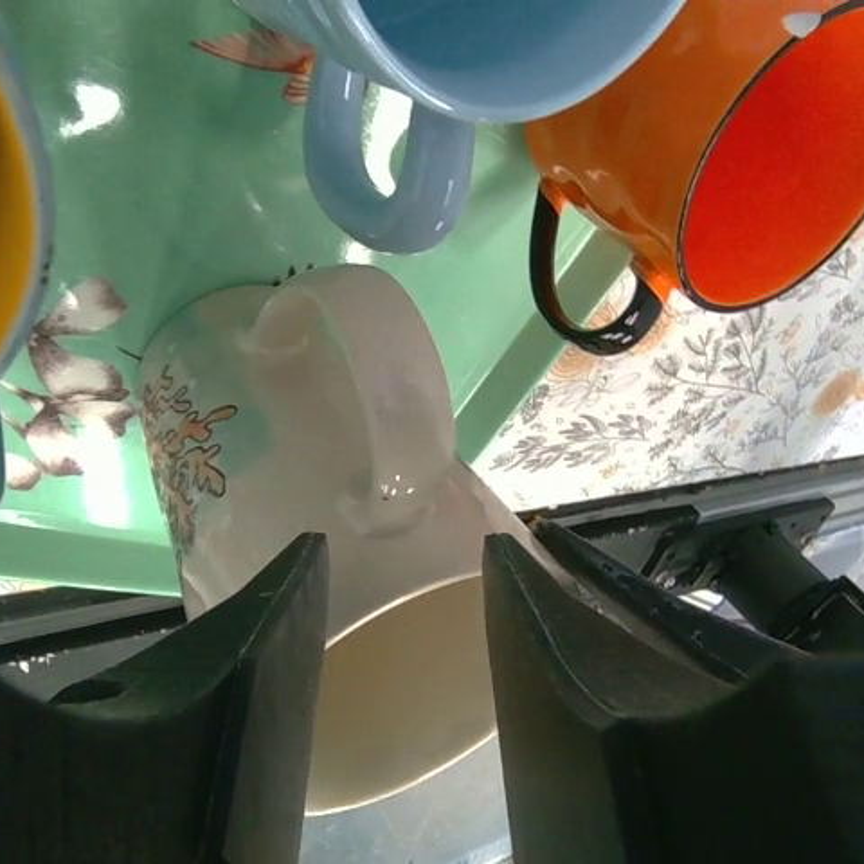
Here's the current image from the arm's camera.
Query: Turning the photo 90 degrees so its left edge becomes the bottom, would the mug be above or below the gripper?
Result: below
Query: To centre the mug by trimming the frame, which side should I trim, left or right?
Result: right
